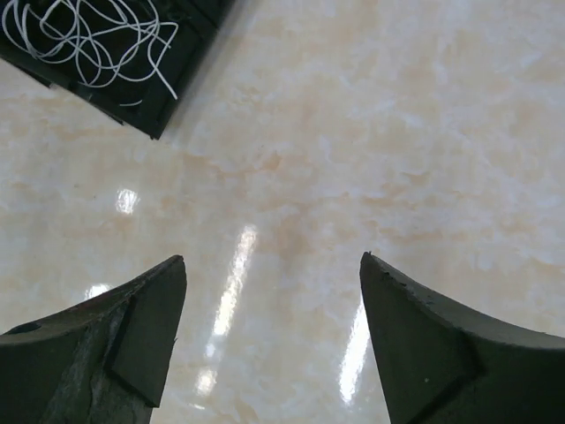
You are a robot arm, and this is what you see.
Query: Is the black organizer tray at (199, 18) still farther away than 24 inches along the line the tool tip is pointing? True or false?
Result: False.
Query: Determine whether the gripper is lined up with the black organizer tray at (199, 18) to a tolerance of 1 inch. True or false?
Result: False.
